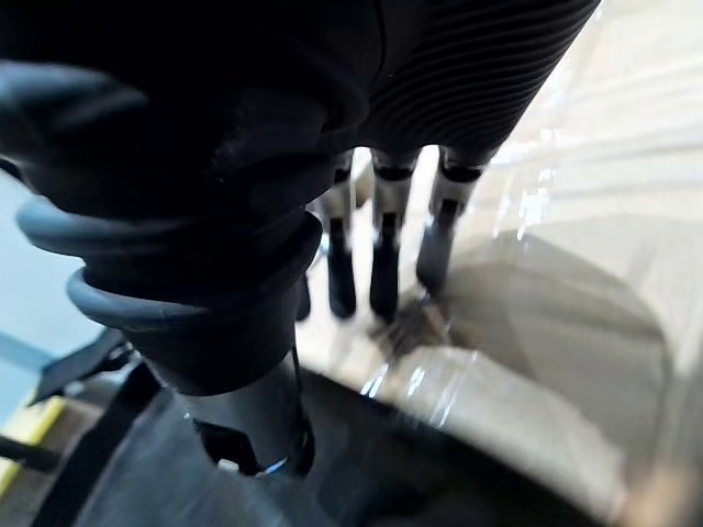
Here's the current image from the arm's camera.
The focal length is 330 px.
1. which is deeper point x=300, y=270 or point x=510, y=392
[A] point x=300, y=270 [B] point x=510, y=392
[B]
2. How far is point x=542, y=396 from where the picture was taken?
[A] 6.3 cm [B] 3.6 cm [C] 2.0 cm [D] 11.0 cm
[D]
3. Which of point x=257, y=374 and point x=347, y=53 is at the front, depth-wise?
[A] point x=347, y=53 [B] point x=257, y=374
[A]
4. I want to know how far point x=260, y=317 is from the camera.
[A] 4.5 cm [B] 6.7 cm
[B]
